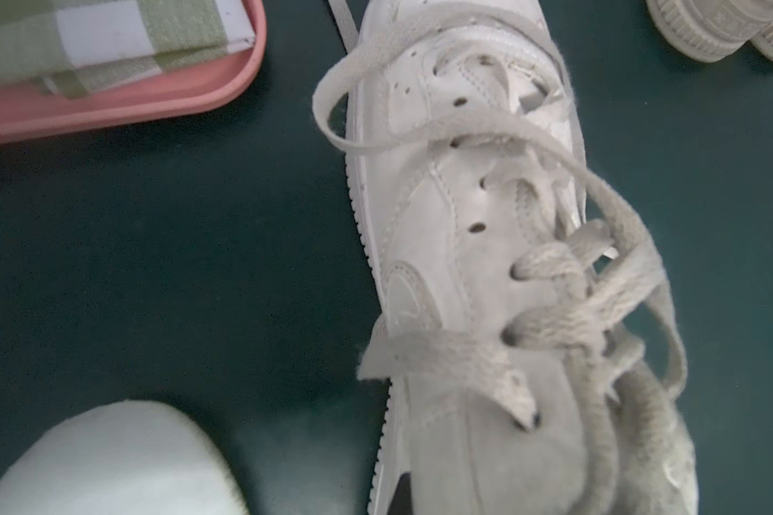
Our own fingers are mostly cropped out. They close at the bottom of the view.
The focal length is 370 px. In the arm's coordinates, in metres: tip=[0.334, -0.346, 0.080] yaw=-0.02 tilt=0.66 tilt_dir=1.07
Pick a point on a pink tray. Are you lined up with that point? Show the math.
Pink tray: at (12, 113)
Spot straight below the gripper: (387, 440)
Offset right in the image: about -0.121 m
Offset up in the image: about 0.104 m
Image right, in the arm's axes = (cos(yaw), sin(yaw)) = (cos(-0.02), sin(-0.02)) = (1.000, -0.020)
Image up, in the arm's axes = (-sin(yaw), cos(yaw)) = (0.020, 1.000)
Move = offset right * image right + offset up * image up = -0.121 * (1.000, -0.020) + 0.104 * (0.020, 1.000) = (-0.119, 0.106) m
Goal = tip + move = (0.334, -0.346) + (-0.119, 0.106) = (0.215, -0.240) m
Distance to move = sqrt((-0.119)^2 + 0.106^2) = 0.159 m
Lined up (within 0.02 m)? 0.159 >= 0.02, so no
